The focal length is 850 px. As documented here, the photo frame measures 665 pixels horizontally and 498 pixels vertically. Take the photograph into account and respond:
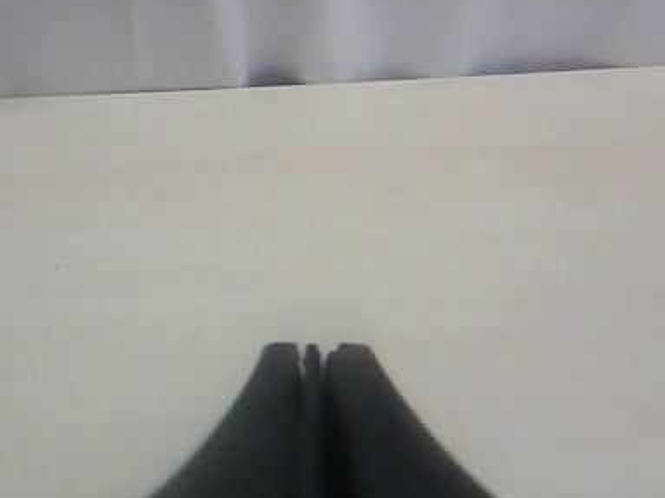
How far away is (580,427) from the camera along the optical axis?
36.8cm

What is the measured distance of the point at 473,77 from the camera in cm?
69.1

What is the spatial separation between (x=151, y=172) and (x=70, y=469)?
0.255 metres

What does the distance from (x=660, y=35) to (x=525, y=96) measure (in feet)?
0.434

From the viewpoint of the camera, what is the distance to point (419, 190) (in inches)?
21.32

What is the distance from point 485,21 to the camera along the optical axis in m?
0.672

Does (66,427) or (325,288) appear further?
(325,288)

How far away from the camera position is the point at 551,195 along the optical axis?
0.532 meters

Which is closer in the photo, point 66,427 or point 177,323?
point 66,427

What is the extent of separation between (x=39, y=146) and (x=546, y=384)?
39.4 cm

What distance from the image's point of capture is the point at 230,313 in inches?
17.35

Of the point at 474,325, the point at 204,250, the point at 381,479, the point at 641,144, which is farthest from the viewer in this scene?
the point at 641,144

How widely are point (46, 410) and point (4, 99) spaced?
0.359 m

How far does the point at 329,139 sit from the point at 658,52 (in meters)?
0.297

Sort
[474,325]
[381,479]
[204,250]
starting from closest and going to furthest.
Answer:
[381,479] < [474,325] < [204,250]

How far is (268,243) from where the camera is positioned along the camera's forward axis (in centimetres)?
49.5

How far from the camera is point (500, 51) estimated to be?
68.8cm

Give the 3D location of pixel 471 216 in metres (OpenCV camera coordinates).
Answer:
(0.084, -0.020, 0.513)

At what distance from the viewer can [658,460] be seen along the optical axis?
0.350m

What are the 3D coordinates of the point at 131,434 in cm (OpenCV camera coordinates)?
(-8.7, 8.0, 37.3)

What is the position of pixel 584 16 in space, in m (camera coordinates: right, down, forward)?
(0.200, -0.185, 0.678)

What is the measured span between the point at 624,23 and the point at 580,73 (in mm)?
50

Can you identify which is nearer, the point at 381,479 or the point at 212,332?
the point at 381,479
